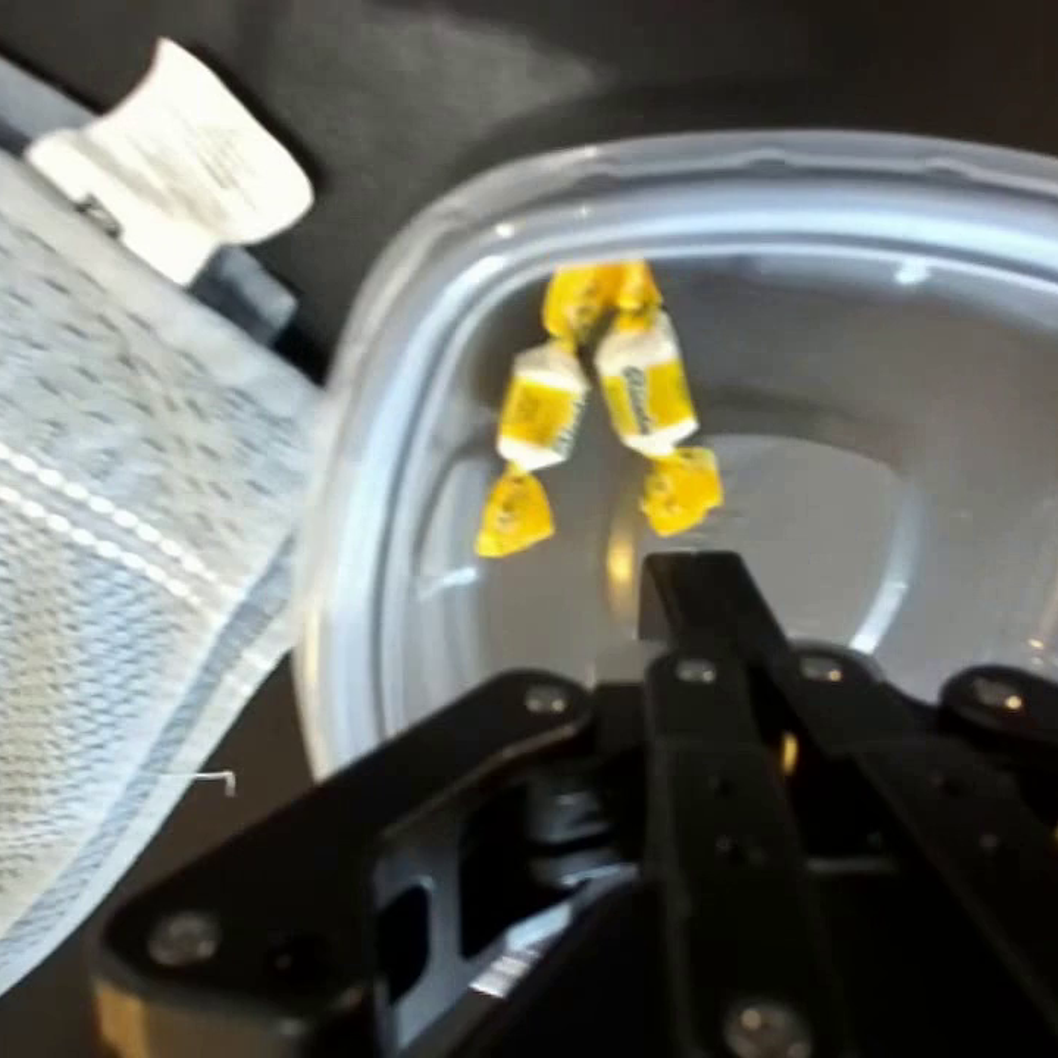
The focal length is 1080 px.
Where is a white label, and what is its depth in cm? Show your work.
Position in the image: (180, 166)
Endpoints: (115, 229), (243, 106)
Size in pixels = √((243 - 115)² + (229 - 106)²) = 178 px
Real size ≈ 3.1 cm
Distance = focal length · real size / size in pixels = 1080 · 3.1 / 178 = 18.8 cm
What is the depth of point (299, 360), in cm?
22.1
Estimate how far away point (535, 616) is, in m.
0.235
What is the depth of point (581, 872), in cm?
12.5
